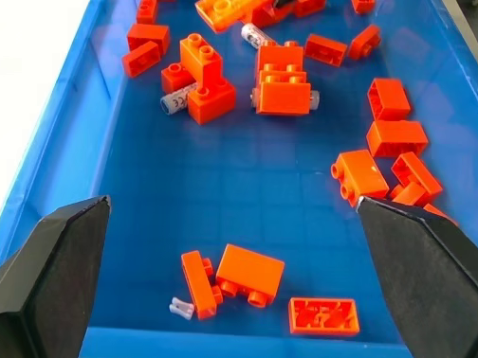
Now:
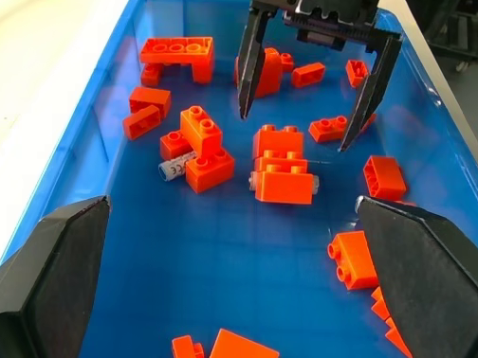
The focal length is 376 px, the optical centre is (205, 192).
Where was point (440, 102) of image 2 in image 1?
[448, 17]
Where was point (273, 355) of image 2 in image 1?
[279, 265]
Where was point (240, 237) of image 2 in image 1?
[244, 163]
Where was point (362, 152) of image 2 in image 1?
[366, 75]
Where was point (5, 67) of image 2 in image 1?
[0, 15]
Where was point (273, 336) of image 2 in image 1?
[279, 251]
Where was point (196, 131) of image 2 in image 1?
[196, 58]
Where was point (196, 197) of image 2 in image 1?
[199, 128]
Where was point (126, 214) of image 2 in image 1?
[131, 147]
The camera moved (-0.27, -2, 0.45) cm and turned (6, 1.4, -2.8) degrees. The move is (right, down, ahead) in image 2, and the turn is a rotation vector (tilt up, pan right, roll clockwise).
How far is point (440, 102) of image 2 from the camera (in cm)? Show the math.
Match in image 1: (448, 17)
Lens distortion: too large to triangulate
Depth by eye ≈ 23.6 cm
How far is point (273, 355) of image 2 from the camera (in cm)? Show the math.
Match in image 1: (279, 265)
Lens distortion: small
Without the rotation = (279, 265) rotated by (-6, -1.4, 2.8) degrees = (267, 310)
Parallax in y = 310 - 355 = -45 px
Pixels from centre = 310 - 192 = 118 px
Depth = (focal length · move down - pixels from centre · move ahead) / parallax = (376 · (-2) - 118 · 0.45) / (-45) = (-752 - 53.1) / (-45) = -805.1 / (-45) = 17.9 cm
